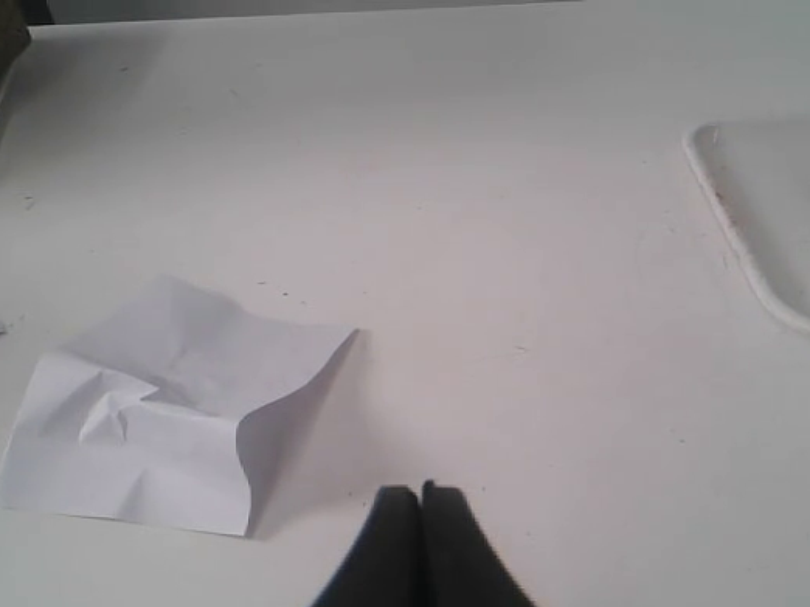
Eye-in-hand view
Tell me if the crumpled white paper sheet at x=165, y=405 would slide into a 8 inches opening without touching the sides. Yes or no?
yes
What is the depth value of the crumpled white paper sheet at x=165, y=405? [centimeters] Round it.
29 centimeters
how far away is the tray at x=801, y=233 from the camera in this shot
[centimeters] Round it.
39 centimeters
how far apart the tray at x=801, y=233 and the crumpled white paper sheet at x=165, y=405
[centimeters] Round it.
32 centimeters
